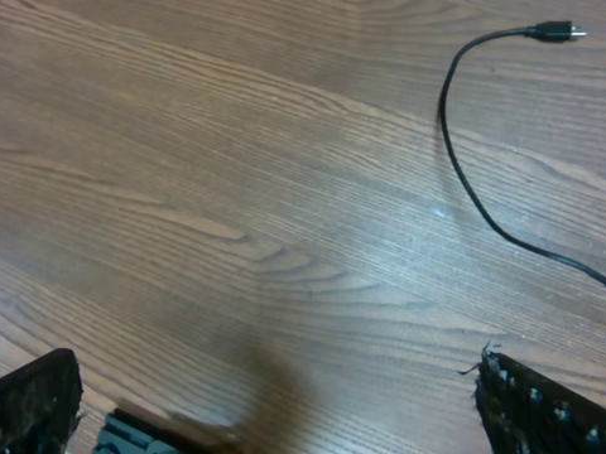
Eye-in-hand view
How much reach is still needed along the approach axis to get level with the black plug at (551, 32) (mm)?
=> About 351 mm, forward only.
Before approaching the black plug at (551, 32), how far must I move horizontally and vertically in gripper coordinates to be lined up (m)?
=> Shift 0.251 m right and 0.070 m up.
